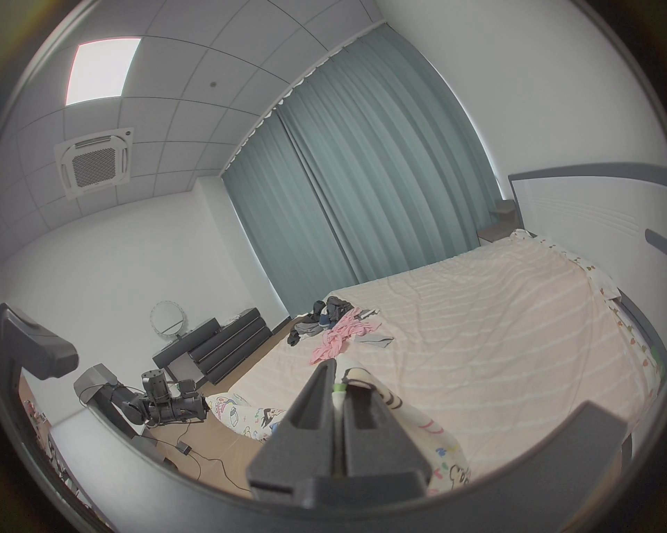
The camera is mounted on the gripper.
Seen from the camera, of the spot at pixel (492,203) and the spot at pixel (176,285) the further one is the spot at pixel (176,285).
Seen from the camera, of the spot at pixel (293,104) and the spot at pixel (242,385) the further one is the spot at pixel (293,104).
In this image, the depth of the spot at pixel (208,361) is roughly 1.9 metres.
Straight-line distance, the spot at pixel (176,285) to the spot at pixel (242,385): 2.1 metres.
